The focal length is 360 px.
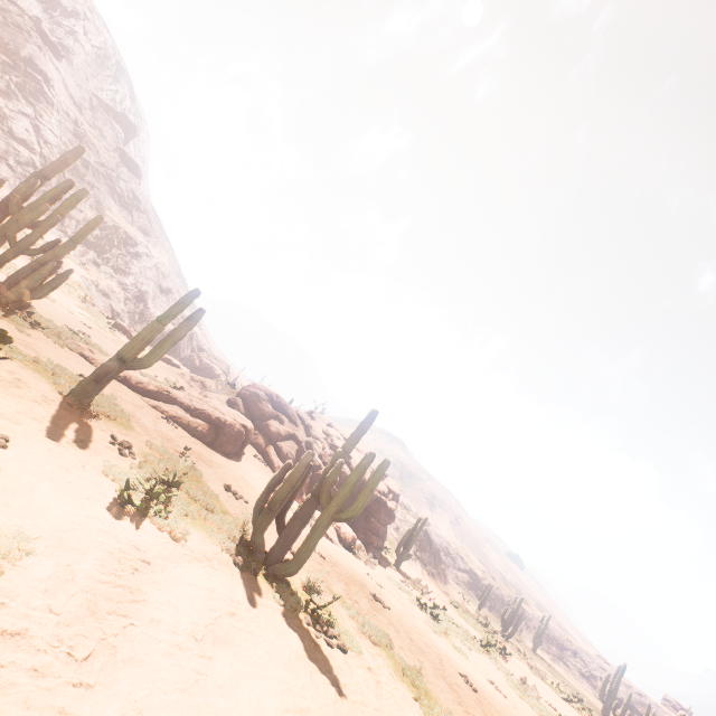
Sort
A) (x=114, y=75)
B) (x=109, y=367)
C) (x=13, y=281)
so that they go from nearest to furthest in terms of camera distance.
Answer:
(x=109, y=367) < (x=13, y=281) < (x=114, y=75)

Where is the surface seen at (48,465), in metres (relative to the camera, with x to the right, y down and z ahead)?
(-4.15, 1.45, 4.80)

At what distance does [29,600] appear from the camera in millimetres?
2859

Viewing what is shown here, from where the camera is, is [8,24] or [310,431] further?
[8,24]

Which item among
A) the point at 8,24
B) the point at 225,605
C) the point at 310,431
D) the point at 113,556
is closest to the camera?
the point at 113,556

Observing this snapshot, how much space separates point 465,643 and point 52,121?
2279 inches

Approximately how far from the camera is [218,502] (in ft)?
28.5

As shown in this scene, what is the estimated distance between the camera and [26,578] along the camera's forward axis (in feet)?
9.95

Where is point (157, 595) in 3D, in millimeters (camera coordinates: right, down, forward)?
(-2253, 2667, 4016)

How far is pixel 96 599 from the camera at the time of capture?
3.38 metres

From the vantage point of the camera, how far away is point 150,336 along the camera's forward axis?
26.6ft

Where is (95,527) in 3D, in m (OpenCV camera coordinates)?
(-3.19, 2.06, 4.35)

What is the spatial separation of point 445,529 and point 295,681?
6799 cm

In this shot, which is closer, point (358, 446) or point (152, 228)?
point (358, 446)

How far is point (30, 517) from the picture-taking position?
375 cm

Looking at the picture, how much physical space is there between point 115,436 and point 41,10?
79499mm

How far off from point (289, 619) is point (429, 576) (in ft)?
95.4

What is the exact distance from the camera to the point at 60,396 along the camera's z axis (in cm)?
734

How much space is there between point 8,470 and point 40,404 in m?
2.86

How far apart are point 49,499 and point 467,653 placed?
15.1 meters

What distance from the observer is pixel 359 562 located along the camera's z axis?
14.7m

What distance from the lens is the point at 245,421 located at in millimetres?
15742

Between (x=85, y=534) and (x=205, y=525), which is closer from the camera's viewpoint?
(x=85, y=534)
